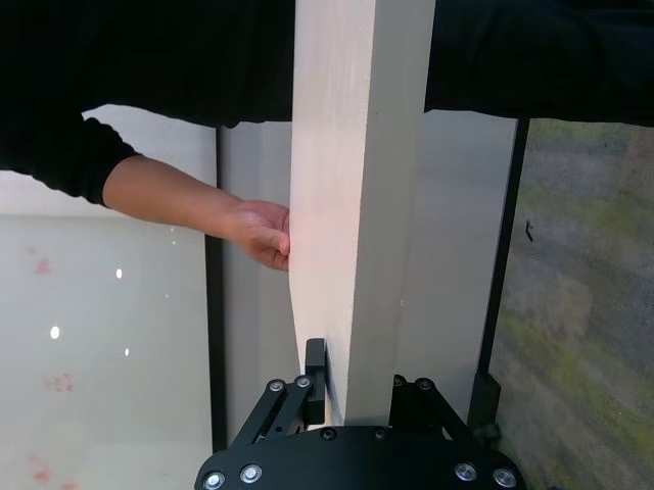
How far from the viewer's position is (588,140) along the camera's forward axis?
1064 millimetres

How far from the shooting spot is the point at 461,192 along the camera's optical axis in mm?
1371

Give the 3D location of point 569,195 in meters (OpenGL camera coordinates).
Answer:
(0.703, 0.153, -1.130)

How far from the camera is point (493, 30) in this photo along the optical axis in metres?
0.534

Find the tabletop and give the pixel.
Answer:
(358,392)

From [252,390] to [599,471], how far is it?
3.502 feet

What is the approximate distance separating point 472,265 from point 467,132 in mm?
473

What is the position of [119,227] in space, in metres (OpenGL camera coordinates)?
(-0.641, 0.070, -1.259)

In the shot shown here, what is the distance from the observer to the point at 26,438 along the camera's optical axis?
4.737ft

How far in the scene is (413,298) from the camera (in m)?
1.460

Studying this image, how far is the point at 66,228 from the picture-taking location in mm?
1243

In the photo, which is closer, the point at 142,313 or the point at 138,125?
the point at 138,125

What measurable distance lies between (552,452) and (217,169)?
1320 millimetres

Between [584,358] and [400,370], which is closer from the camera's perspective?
[584,358]

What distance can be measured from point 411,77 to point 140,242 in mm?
1318

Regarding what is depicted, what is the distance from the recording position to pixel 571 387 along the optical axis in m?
1.110

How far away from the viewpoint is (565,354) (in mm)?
1135

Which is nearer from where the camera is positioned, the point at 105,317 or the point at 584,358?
the point at 584,358
